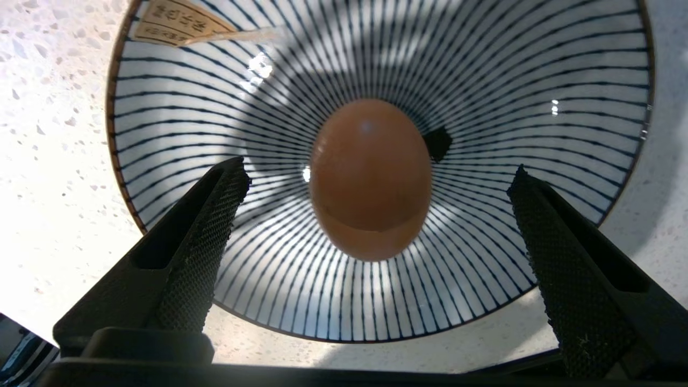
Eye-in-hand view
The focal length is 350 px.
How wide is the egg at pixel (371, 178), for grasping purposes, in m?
0.040 m or so.
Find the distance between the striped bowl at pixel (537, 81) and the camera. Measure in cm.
The camera is 12.4 cm from the striped bowl at pixel (537, 81).
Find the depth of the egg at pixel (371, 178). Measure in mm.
Its depth is about 108 mm.
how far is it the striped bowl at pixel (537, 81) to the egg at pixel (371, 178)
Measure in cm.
It comes to 7.3 cm.
